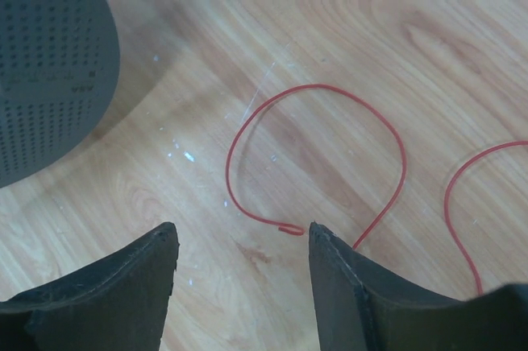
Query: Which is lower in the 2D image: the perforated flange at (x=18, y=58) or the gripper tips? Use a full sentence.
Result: The gripper tips are lower in the 2D image.
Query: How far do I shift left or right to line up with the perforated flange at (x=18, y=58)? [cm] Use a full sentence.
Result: The lateral shift required before the jaws line up with the perforated flange at (x=18, y=58) is 9 cm to the left.
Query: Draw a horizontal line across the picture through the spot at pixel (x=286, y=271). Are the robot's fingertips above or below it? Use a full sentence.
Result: In the picture, the robot's fingertips are above the spot at pixel (x=286, y=271).
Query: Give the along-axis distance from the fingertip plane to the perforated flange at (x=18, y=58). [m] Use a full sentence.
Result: The along-axis distance from the fingertips to the perforated flange at (x=18, y=58) works out to 0.04 m.
